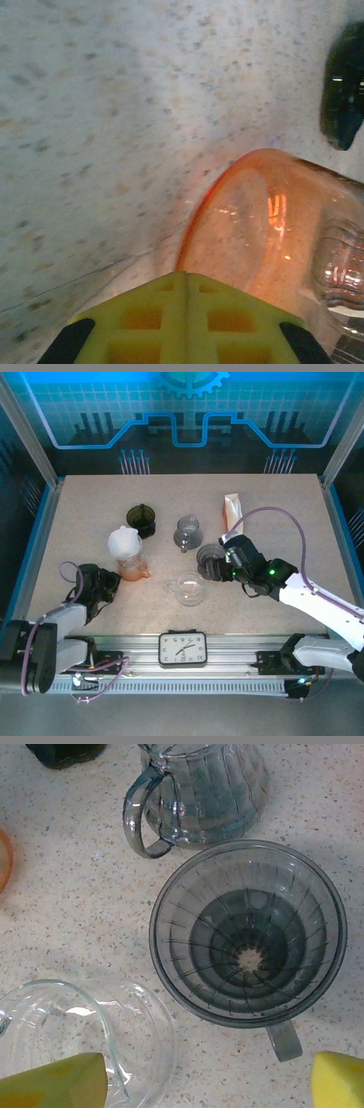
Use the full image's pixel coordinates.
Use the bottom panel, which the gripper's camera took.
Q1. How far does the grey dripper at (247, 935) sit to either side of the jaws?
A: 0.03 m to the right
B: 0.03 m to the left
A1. A

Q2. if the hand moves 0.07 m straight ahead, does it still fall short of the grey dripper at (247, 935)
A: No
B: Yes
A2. B

